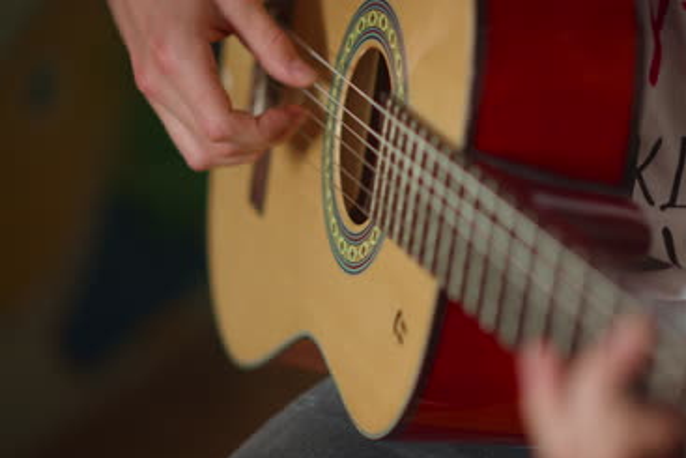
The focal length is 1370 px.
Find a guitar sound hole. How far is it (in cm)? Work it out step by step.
Location: (361, 133)
Edges: (354, 221), (371, 49)
Apparent span = √((371 − 354)² + (221 − 49)²) = 173 px
Actual span ≈ 8.3 cm
Distance = focal length × actual span ÷ apparent span = 1370 × 8.3 ÷ 173 = 65.7 cm
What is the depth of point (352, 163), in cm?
66.6
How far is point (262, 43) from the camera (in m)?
0.695
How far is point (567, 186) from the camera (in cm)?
57.6
